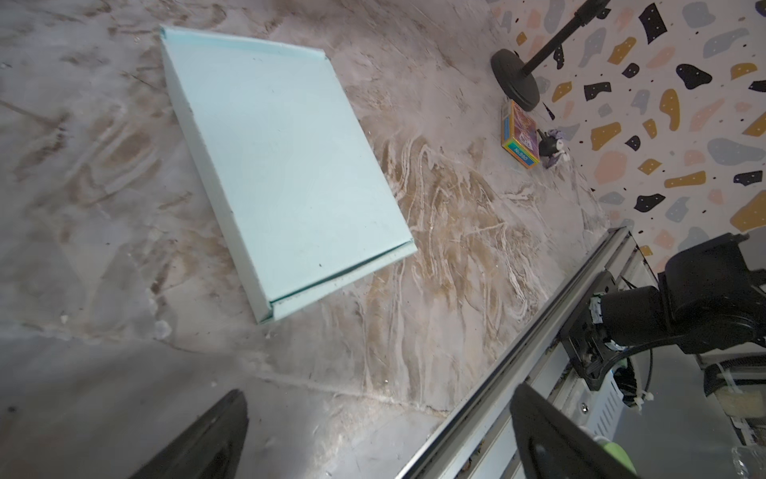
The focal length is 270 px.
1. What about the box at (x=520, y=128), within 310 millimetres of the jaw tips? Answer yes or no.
No
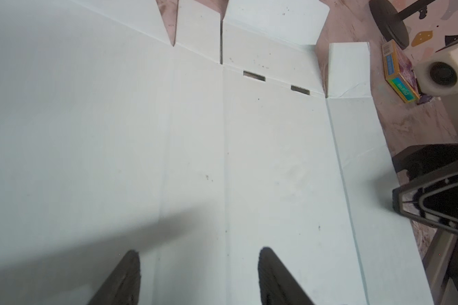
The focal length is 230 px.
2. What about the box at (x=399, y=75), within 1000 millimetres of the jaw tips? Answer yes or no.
Yes
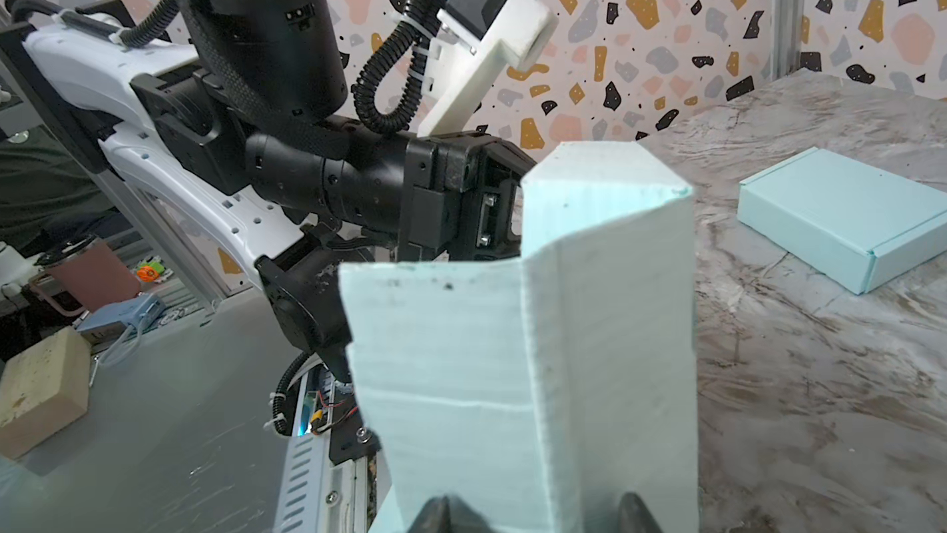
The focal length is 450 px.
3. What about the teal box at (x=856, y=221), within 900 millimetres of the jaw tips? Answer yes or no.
Yes
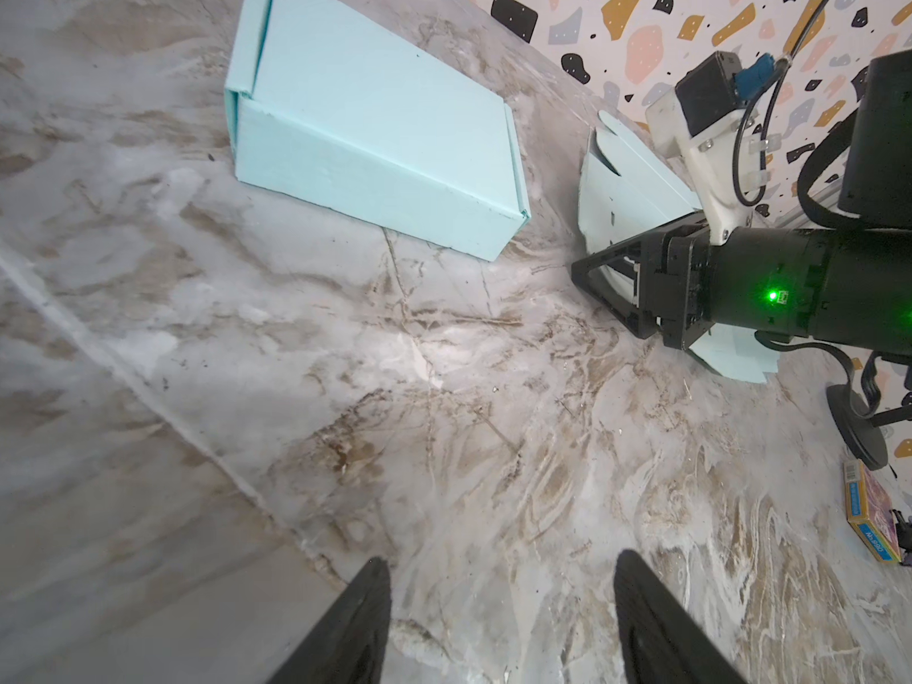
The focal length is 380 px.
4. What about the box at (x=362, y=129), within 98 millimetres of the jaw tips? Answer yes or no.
No
